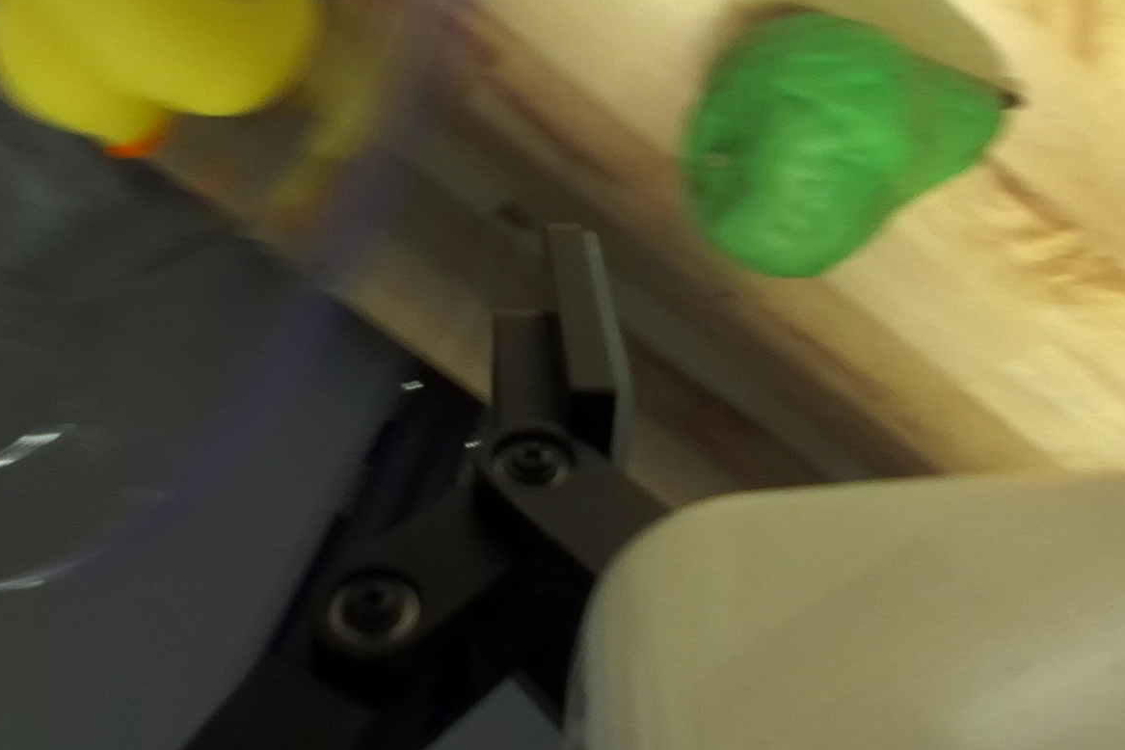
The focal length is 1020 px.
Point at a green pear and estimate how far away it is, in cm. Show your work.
Position in the image: (822, 146)
Edges: (769, 275), (887, 34)
Size in pixels = √((887 - 769)² + (275 - 34)²) = 268 px
Physical size ≈ 7.1 cm
Depth = focal length · physical size / size in pixels = 1020 · 7.1 / 268 = 27.0 cm
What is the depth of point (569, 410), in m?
0.109
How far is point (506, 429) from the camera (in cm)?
10.8
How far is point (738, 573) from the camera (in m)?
0.072
